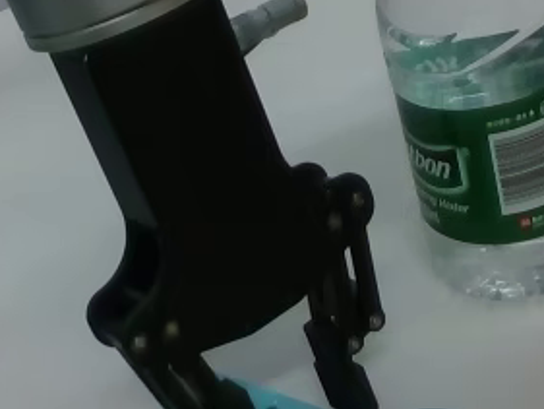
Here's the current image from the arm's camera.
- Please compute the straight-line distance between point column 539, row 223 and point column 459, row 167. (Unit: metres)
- about 0.033 meters
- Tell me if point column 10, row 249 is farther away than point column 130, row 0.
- yes
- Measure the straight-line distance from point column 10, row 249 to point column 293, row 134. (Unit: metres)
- about 0.137 meters
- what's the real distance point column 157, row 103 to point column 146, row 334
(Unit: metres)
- about 0.062 meters
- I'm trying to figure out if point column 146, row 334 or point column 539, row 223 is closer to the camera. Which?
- point column 146, row 334
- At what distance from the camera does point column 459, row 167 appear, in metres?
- about 0.375 meters
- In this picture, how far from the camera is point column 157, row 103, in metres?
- about 0.279 meters
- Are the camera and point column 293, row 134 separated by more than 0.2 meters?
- yes
